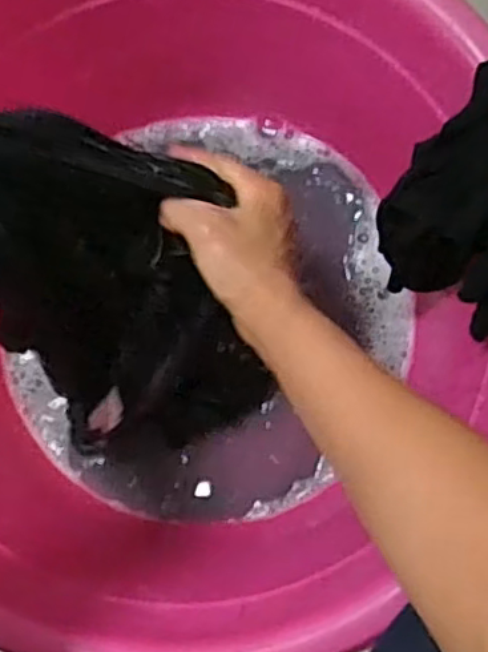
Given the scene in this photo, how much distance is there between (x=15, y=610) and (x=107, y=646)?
0.058m

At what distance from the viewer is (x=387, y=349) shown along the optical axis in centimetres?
64.2

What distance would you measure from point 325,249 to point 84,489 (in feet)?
0.922

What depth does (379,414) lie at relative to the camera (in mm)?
376

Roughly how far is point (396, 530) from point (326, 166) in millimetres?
379

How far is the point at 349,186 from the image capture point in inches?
25.73

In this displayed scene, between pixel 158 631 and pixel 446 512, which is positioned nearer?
pixel 446 512

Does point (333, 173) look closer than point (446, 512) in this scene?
No

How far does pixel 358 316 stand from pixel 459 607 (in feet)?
1.124

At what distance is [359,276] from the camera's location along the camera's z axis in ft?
2.129

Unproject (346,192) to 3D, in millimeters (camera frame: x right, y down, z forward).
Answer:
(85, -110, 653)

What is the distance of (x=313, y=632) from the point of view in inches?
17.20

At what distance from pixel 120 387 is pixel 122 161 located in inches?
6.98

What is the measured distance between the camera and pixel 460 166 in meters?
0.470

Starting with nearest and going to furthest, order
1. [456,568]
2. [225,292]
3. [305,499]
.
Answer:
[456,568] → [225,292] → [305,499]

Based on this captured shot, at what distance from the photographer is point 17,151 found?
1.421 ft

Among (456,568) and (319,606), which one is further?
(319,606)

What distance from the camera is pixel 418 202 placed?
0.505 m

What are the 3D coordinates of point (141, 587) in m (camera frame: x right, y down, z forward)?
(-0.065, 0.165, 0.486)

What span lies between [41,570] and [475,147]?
0.364 meters

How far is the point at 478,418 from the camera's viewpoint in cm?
48.6

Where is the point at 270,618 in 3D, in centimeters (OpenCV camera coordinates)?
(1.6, 17.3, 45.3)

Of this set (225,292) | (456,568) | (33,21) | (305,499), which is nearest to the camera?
(456,568)
